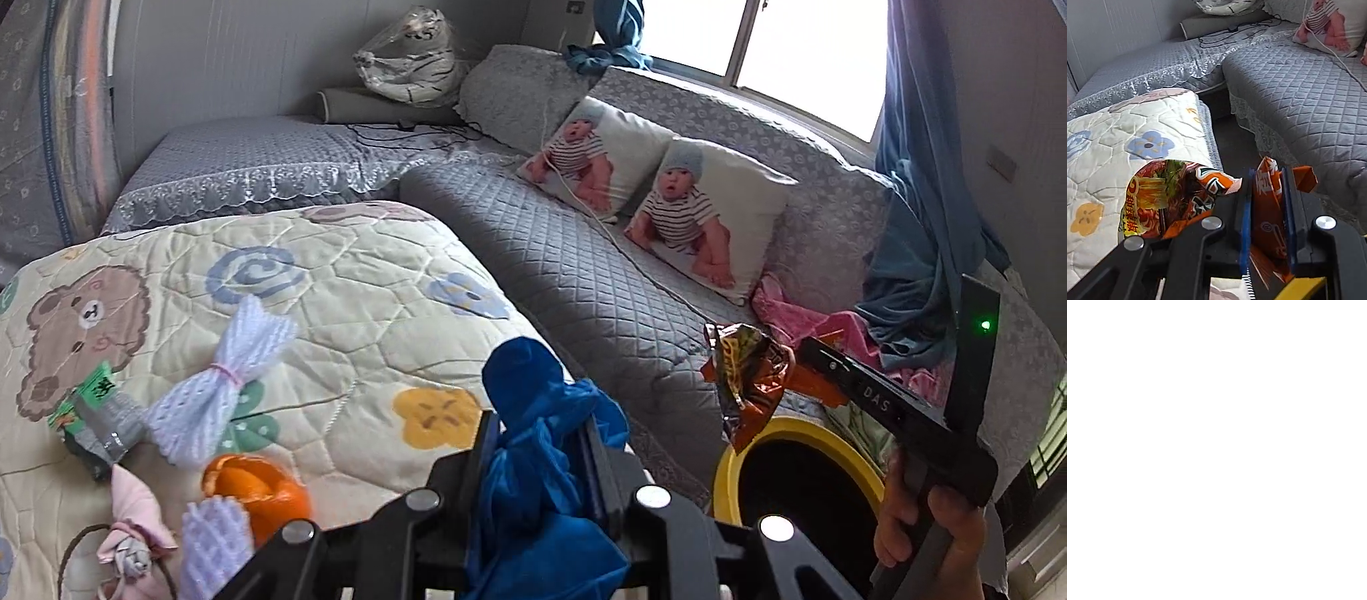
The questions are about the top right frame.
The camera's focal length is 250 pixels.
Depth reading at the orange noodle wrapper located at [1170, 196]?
15.1 centimeters
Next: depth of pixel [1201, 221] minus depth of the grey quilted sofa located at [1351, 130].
-39.6 centimeters
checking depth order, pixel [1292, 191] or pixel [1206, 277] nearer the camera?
pixel [1206, 277]
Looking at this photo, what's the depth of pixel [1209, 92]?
132.7 centimeters
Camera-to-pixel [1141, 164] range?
35.9 centimeters
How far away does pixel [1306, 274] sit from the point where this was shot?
6.9 centimeters
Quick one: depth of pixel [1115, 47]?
198.0 centimeters
